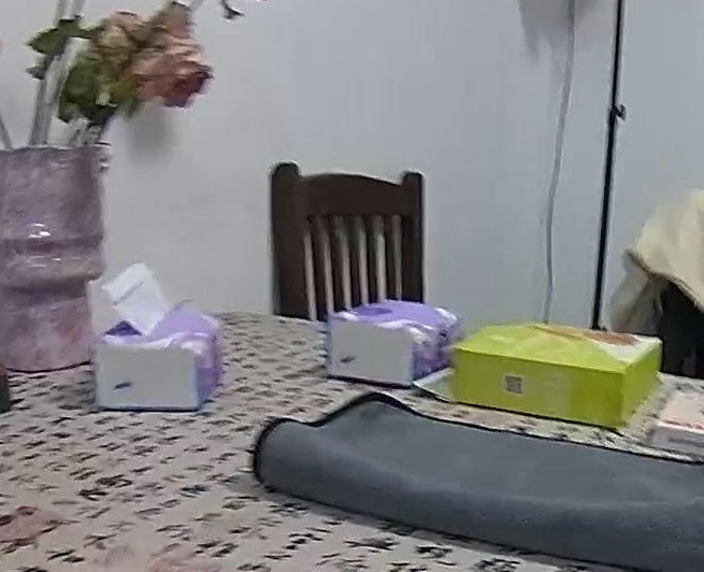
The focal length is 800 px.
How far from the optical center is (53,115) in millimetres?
812

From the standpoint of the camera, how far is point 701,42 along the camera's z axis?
197.9 cm

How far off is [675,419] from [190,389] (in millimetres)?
404

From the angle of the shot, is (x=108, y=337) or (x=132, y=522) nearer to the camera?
(x=132, y=522)

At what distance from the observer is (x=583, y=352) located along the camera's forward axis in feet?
2.295

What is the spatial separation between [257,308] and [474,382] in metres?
0.634

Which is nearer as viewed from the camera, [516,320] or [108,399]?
[108,399]

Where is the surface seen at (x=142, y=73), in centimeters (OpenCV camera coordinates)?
(-20.7, -21.0, 74.3)

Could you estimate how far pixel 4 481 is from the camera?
1.644 ft

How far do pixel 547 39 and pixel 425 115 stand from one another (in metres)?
0.691

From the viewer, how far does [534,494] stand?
0.427m

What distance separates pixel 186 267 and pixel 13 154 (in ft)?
1.310

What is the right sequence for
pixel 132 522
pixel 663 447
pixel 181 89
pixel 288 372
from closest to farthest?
pixel 132 522 → pixel 663 447 → pixel 181 89 → pixel 288 372

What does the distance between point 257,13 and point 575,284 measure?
116.5cm

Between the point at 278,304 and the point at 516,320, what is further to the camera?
the point at 516,320

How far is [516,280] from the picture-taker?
6.638ft

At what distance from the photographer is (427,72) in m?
1.631

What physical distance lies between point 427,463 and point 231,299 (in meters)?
0.796

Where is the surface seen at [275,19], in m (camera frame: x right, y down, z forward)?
(-0.133, -0.430, 1.238)

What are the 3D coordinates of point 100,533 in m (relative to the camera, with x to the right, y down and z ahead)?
(-0.146, 0.132, 0.422)

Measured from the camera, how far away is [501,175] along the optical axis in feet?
6.376

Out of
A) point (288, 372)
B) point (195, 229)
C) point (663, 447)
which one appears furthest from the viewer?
point (195, 229)

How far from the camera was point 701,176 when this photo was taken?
6.542 feet
